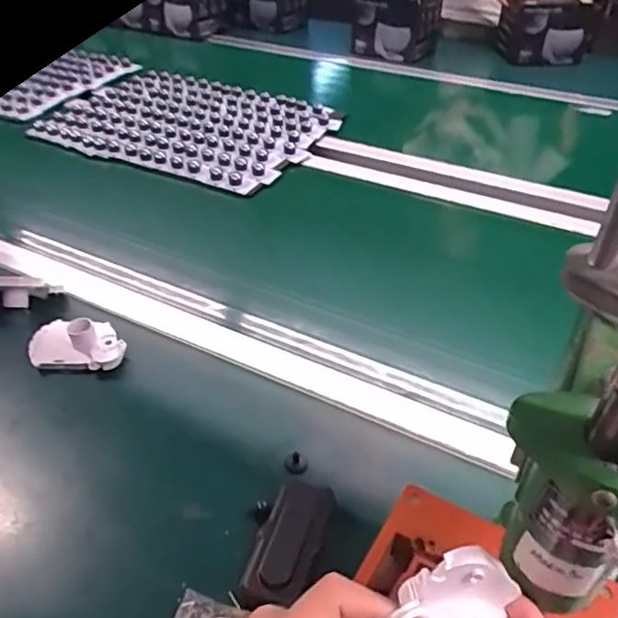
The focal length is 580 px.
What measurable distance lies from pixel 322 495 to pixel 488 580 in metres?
0.248

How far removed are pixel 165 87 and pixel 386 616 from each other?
103.9 centimetres

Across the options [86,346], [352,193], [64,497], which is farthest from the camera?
[352,193]

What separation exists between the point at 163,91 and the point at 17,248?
0.463 m

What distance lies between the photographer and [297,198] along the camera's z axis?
0.919 meters

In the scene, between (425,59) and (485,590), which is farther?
(425,59)

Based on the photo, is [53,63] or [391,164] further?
[53,63]

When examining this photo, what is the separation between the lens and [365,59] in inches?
50.39

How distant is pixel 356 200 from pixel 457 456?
51.9cm

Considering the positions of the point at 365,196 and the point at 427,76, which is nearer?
the point at 365,196

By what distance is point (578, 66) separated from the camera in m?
1.307

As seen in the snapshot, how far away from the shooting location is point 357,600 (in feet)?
0.831

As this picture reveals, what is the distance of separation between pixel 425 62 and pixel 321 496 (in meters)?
1.131

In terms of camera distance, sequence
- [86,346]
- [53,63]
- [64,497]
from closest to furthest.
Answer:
[64,497] → [86,346] → [53,63]

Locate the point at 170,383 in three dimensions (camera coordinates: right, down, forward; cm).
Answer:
(-14.4, 7.8, 60.3)

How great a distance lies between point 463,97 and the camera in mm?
1439

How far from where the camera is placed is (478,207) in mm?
962

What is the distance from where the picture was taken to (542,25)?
3.862ft

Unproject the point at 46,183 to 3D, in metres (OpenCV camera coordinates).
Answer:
(-0.461, -0.221, 1.017)

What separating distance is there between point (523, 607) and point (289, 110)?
926 mm

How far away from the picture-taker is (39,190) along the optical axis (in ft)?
3.440

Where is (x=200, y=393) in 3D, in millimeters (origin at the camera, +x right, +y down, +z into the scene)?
(-113, 88, 602)

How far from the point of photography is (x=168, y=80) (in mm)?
1129
